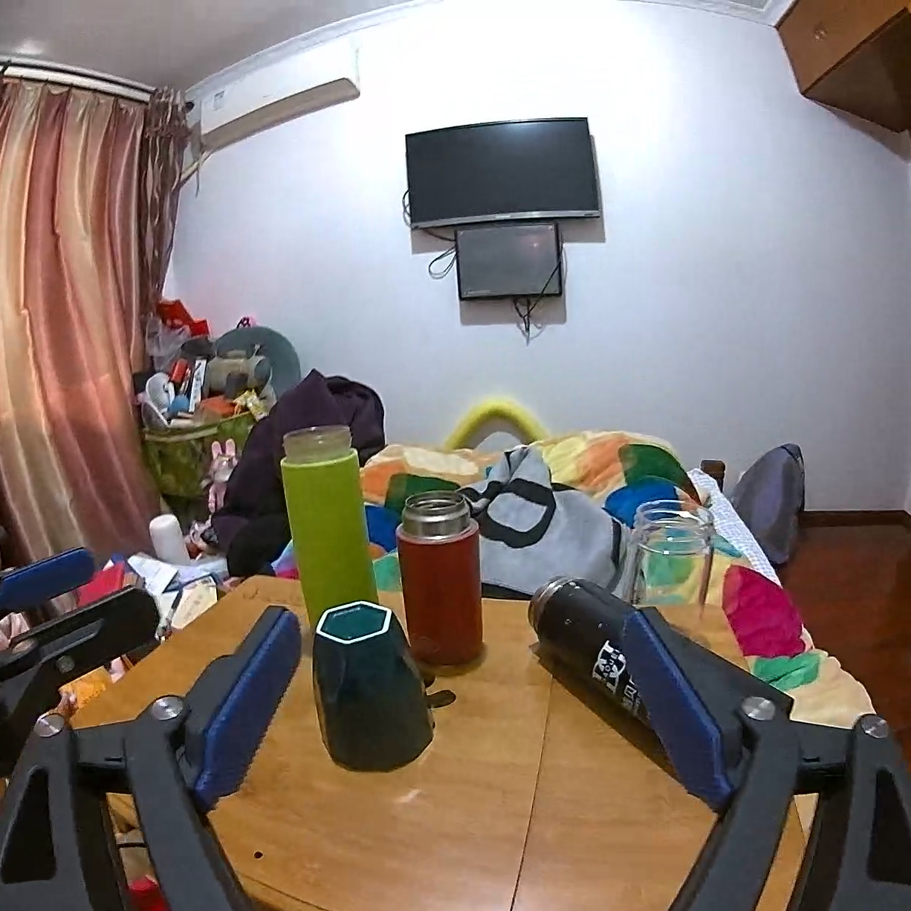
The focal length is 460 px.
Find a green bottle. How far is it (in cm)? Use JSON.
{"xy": [321, 471], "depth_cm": 32.6}
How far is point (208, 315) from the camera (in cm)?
196.7
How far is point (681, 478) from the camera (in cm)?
90.3
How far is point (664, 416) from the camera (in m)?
1.712
